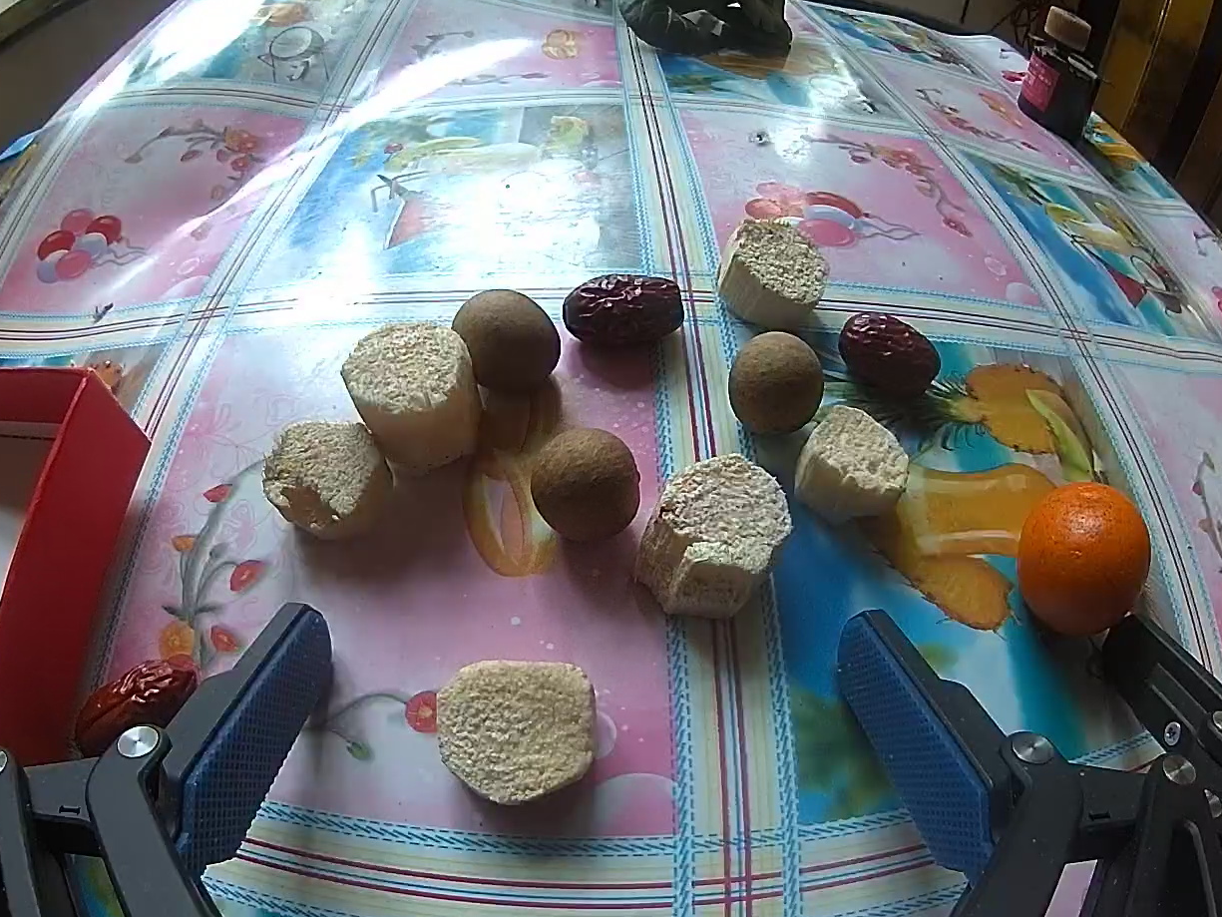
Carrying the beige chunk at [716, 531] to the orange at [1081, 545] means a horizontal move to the right in the frame.
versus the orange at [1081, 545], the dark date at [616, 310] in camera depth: farther
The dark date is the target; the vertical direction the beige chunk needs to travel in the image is up.
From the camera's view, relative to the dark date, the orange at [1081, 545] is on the right.
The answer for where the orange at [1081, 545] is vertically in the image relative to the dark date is down.
